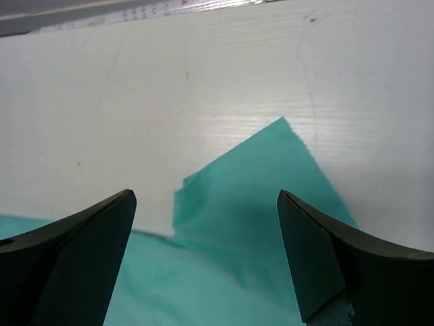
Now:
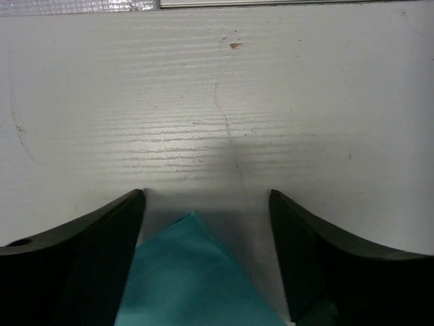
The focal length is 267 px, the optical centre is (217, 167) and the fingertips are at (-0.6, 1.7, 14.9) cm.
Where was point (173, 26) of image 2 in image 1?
[274, 11]
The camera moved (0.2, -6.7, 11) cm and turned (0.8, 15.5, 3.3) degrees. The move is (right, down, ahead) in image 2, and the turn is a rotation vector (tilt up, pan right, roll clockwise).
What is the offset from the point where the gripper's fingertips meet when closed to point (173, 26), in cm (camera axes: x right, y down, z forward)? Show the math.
In image 1: (274, 11)
Lens distortion: small, but the parallax is too slight for a reliable depth
Depth ~ 14.9 cm
Right of the camera = (x - centre x) * depth / focal length = (173 - 217) * 14.9 / 267 = -2.5 cm
Down from the camera = (y - centre y) * depth / focal length = (26 - 167) * 14.9 / 267 = -7.9 cm
Offset = (right, down, depth) - fingertips = (-2.5, -7.9, 14.9) - (-0.6, 1.7, 14.9) = (-1.9, -9.6, 0.0) cm
Between the fingers? no
